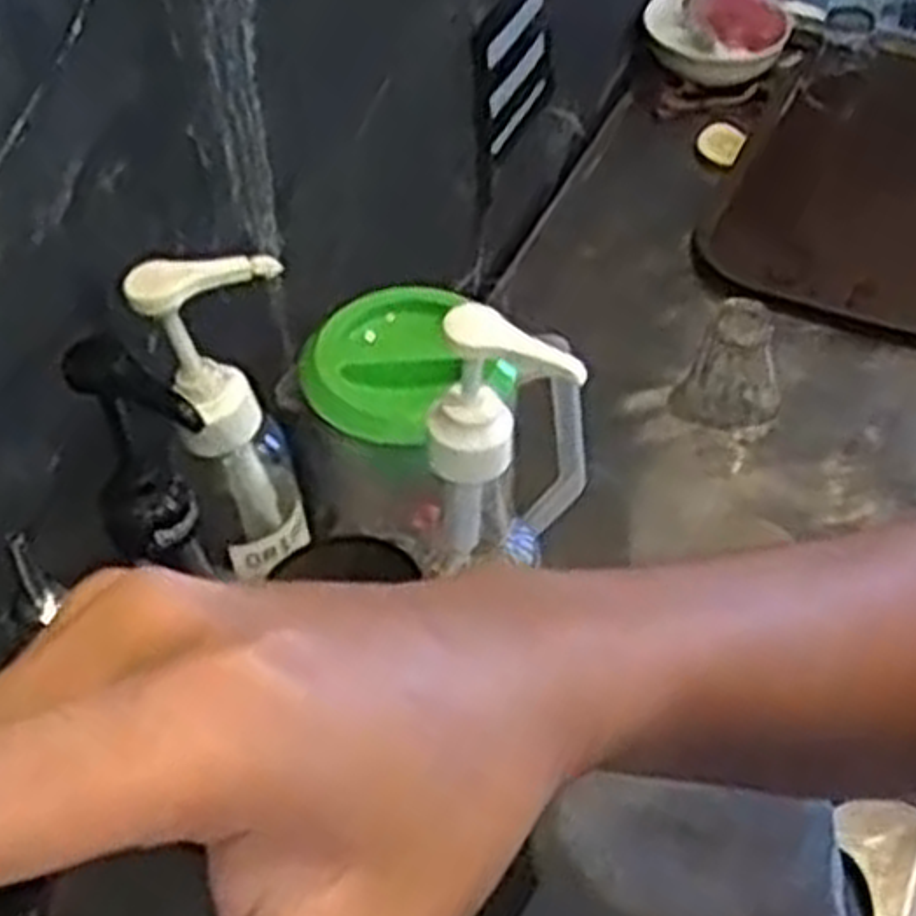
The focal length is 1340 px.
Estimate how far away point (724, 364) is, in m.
1.02
